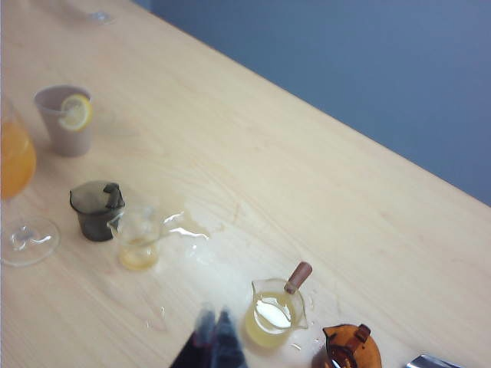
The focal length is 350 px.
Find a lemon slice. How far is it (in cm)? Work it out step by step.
Location: (77, 106)
Endpoints: (72, 131), (79, 94)
Size in the image = sqrt((79 - 72)^2 + (131 - 94)^2) = 38 px
Real size ≈ 5.2 cm
Depth = focal length * real size / size in the image = 350 * 5.2 / 38 = 47.9 cm
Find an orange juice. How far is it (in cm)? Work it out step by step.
Location: (18, 149)
Endpoints: (18, 123), (18, 192)
Size in the image = 192 - 123 = 69 px
Real size ≈ 6.9 cm
Depth = focal length * real size / size in the image = 350 * 6.9 / 69 = 35.0 cm
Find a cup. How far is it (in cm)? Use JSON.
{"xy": [69, 143], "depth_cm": 53.6}
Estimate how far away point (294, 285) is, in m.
0.42
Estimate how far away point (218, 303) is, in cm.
43.6
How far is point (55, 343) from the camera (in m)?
0.37
